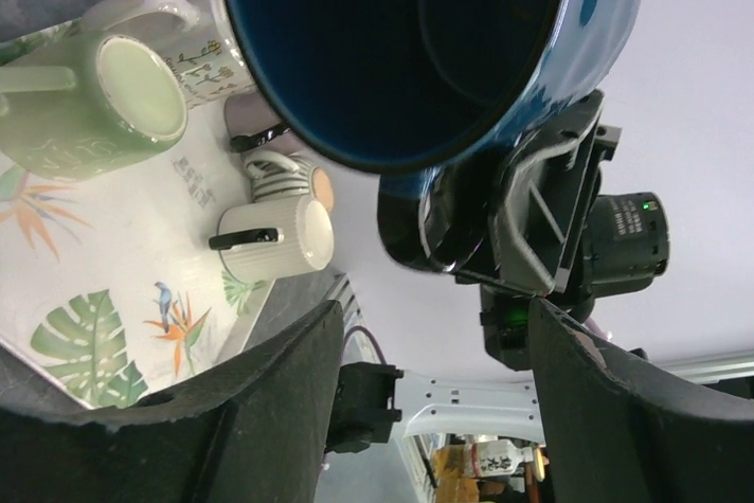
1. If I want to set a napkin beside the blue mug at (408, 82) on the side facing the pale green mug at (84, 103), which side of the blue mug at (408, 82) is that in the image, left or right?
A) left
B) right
A)
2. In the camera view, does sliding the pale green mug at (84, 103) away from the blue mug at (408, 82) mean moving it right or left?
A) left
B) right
A)
